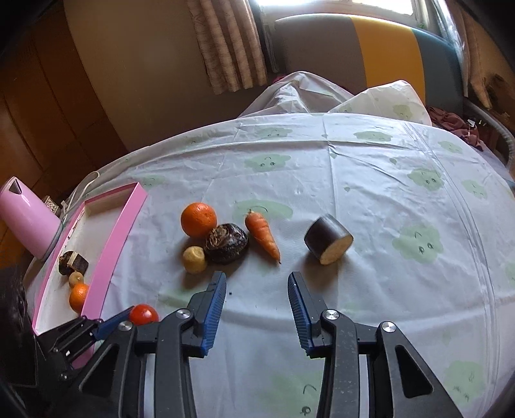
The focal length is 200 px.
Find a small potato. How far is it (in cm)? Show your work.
Pixel: (193, 260)
Endpoints: (190, 247), (197, 273)
Apparent span = sqrt((197 - 190)**2 + (273 - 247)**2) = 27 px
Physical span ~ 2.5 cm
Distance from the camera = focal length * physical span / apparent span = 200 * 2.5 / 27 = 18.5 cm
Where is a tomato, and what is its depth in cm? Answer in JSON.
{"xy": [142, 314], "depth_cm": 14.3}
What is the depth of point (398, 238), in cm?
15.6
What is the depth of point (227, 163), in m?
0.297
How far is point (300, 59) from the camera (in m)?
0.645
